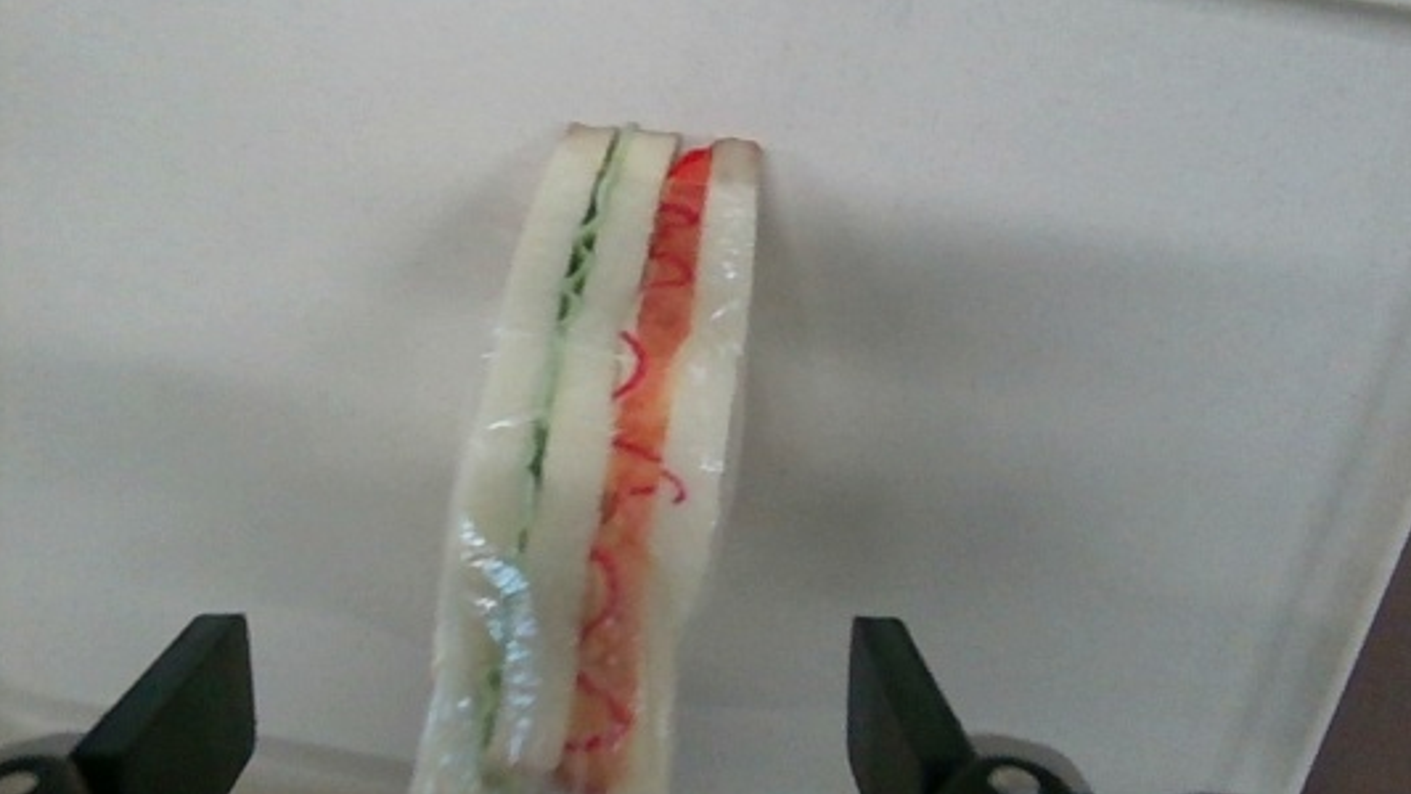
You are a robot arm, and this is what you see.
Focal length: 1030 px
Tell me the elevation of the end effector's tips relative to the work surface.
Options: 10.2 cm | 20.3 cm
10.2 cm
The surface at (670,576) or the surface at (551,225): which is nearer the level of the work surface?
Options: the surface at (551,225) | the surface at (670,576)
the surface at (551,225)
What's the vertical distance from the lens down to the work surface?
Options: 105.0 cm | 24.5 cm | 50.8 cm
24.5 cm
